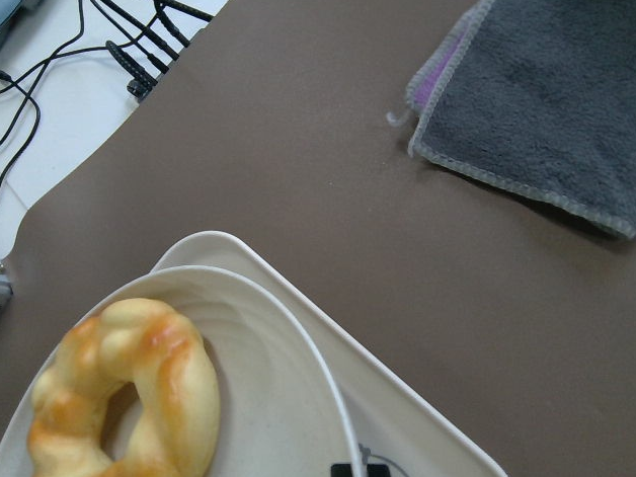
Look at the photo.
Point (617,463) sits 18.9 centimetres from the camera.
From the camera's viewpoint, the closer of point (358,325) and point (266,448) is point (266,448).
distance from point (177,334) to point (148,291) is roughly 3.7 centimetres
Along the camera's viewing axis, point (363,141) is 26.2 centimetres out.
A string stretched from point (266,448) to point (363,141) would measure 16.3 centimetres.
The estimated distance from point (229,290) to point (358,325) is 6.8 centimetres.
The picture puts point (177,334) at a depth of 20.1 centimetres.
